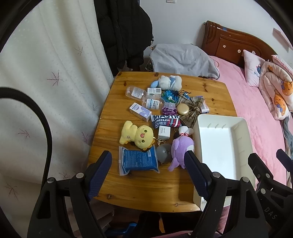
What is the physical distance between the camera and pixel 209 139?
1.230 ft

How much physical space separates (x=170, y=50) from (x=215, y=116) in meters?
0.679

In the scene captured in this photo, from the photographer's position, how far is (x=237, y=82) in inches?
26.84

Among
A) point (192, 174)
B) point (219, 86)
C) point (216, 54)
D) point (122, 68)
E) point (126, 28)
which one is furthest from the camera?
point (216, 54)

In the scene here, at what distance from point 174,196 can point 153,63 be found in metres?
0.774

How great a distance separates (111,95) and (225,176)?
590mm

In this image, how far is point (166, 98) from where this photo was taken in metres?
0.443

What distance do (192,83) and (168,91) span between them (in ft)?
0.576

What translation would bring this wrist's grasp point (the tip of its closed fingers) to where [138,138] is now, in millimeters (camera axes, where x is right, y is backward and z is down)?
(-27, -214, 15)

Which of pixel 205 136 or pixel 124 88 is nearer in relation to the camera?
pixel 205 136

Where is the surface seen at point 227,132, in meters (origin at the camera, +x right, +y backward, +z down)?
(0.332, -0.375, 0.043)

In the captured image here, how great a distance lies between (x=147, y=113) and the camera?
40.7cm

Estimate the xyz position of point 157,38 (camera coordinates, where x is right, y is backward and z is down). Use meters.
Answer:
(0.111, -0.943, -0.875)

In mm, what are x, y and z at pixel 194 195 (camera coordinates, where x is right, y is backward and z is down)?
(150, -281, 234)

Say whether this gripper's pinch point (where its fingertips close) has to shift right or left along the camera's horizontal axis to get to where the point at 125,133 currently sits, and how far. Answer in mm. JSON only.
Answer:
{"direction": "left", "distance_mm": 70}

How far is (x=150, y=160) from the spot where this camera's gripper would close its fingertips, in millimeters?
200

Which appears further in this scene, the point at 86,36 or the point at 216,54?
the point at 216,54

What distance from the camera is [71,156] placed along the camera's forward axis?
333 millimetres

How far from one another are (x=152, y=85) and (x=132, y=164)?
0.320m

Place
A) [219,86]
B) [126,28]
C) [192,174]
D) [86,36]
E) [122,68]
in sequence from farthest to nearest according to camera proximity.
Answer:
[122,68] > [219,86] > [126,28] > [86,36] > [192,174]

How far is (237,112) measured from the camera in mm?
558

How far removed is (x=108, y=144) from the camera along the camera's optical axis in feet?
1.275

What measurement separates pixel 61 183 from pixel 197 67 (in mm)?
912

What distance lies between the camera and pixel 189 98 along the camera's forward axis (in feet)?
1.457

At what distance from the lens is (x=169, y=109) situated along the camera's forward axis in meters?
0.421

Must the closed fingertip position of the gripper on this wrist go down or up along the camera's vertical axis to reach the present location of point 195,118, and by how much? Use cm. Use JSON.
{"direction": "up", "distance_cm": 4.9}

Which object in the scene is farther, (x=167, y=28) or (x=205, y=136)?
(x=167, y=28)
